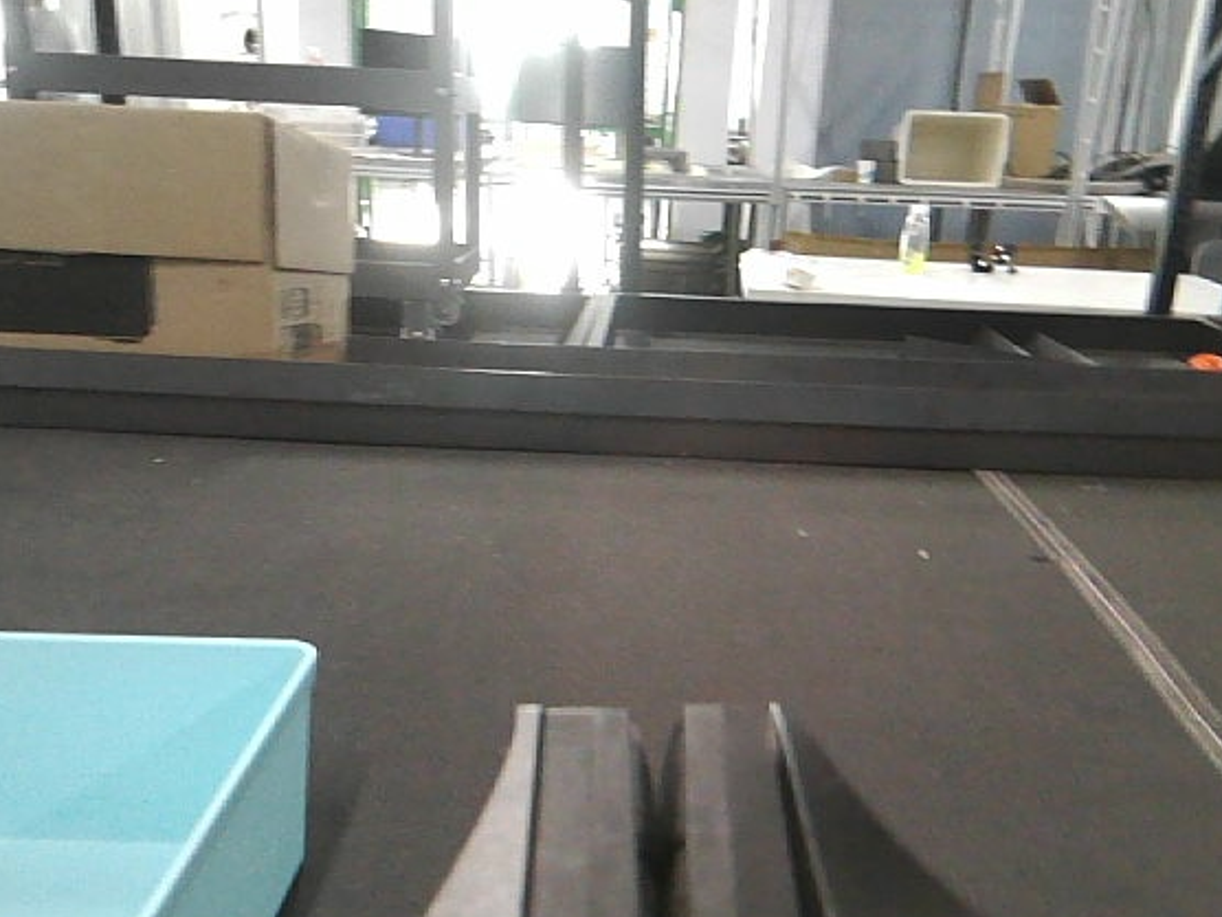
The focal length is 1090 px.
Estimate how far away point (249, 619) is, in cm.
70.0
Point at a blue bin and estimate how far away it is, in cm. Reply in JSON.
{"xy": [130, 772], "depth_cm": 49.1}
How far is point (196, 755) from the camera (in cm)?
49.1
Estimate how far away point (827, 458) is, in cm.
104.8
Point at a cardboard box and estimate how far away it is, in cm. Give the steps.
Pixel: (67, 179)
Edge pixels: (145, 255), (155, 108)
Apparent size = √((155 - 145)² + (255 - 108)²) = 147 px
Physical size ≈ 13.1 cm
Depth = focal length · physical size / apparent size = 1090 · 13.1 / 147 = 97.1 cm
